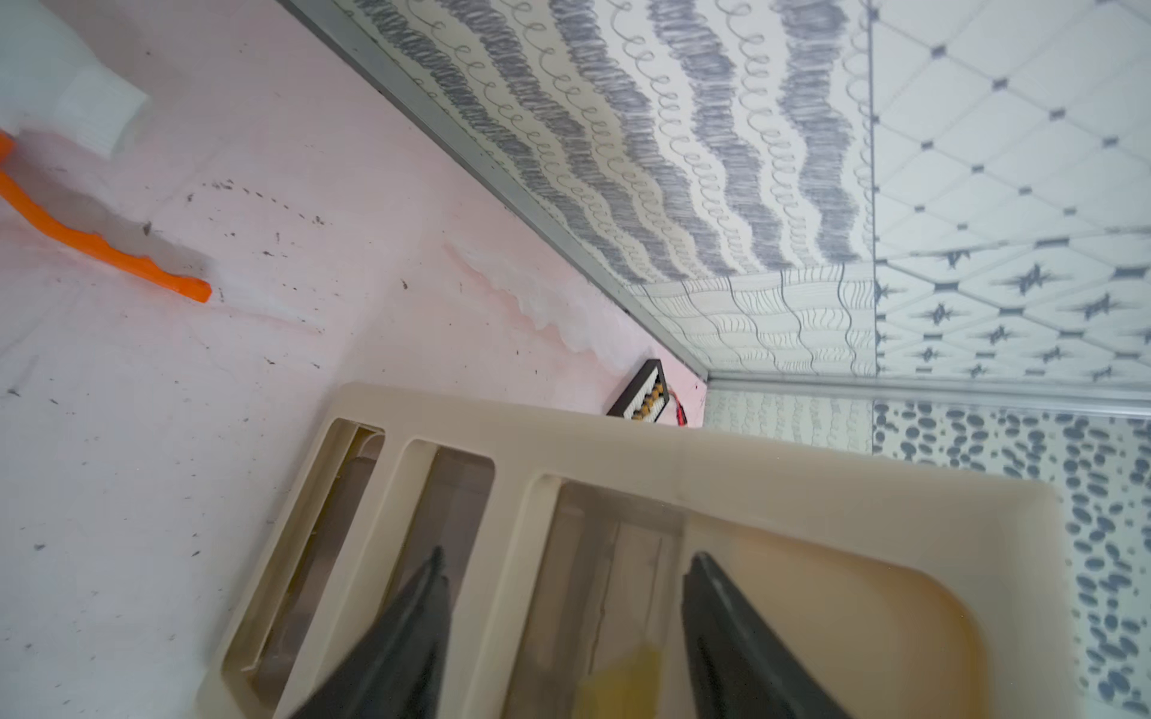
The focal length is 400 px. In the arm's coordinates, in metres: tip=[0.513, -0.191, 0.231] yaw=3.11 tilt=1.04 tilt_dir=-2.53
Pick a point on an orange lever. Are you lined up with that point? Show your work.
Orange lever: pixel (90, 243)
Spot straight below the gripper: (258, 467)
Gap right in the picture ~ -0.066 m
Gap up in the picture ~ 0.095 m
Picture right, in the arm's axes = (cos(yaw), sin(yaw)) = (cos(3.11), sin(3.11)) = (-1.000, 0.032)
Picture up, in the arm's axes = (-sin(yaw), cos(yaw)) = (-0.032, -1.000)
Move = gap right * picture right + gap up * picture up = -0.066 * (-1.000, 0.032) + 0.095 * (-0.032, -1.000) = (0.063, -0.097) m
New position = tip + move = (0.513, -0.191) + (0.063, -0.097) = (0.576, -0.288) m
Length of the move = sqrt(0.063**2 + (-0.097)**2) = 0.116 m
Lined up (within 0.02 m)? 0.116 >= 0.02, so no
